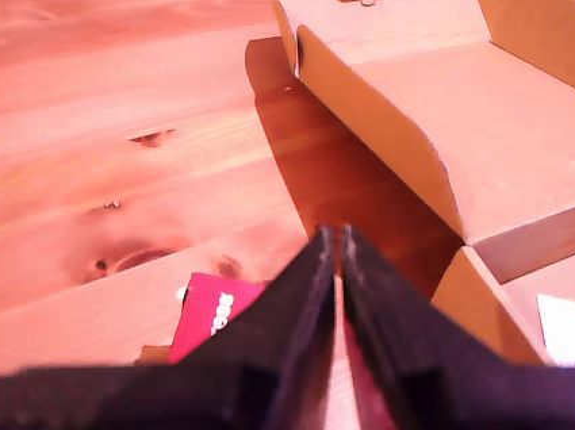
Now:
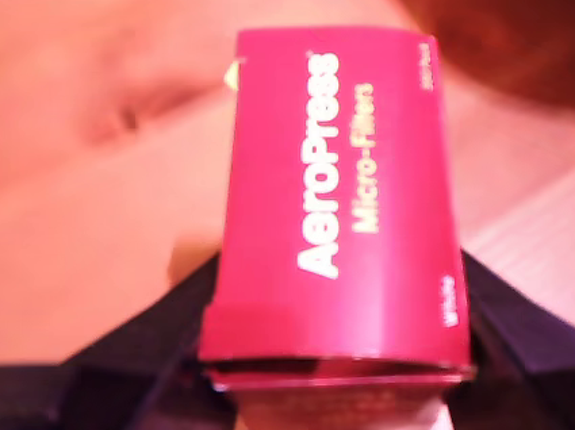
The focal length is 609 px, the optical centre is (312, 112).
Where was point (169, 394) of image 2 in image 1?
on the gripper
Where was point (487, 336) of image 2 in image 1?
on the gripper
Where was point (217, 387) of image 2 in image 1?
on the gripper
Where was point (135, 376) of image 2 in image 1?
on the gripper
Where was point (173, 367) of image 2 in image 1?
on the gripper
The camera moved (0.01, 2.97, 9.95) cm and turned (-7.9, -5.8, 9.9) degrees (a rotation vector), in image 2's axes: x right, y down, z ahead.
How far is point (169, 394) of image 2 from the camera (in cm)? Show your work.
Match in image 1: it moves with the camera, so can't triangulate
Depth by eye ≈ 7.6 cm
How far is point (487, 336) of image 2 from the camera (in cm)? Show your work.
Match in image 1: it moves with the camera, so can't triangulate
Depth by eye ≈ 8.4 cm
